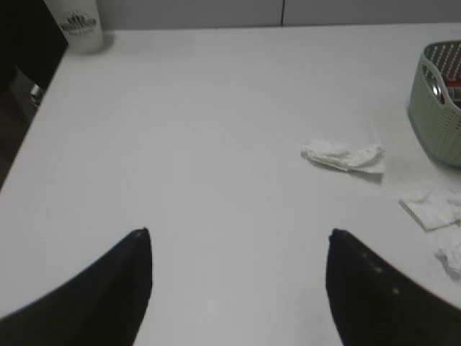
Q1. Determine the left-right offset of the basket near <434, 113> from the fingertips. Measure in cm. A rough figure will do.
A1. My estimate is 24 centimeters right.

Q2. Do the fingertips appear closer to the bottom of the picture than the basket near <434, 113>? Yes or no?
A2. Yes.

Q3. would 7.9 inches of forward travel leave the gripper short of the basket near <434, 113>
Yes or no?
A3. Yes.

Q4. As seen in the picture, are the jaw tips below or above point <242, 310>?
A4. The jaw tips appear above point <242, 310> in the picture.

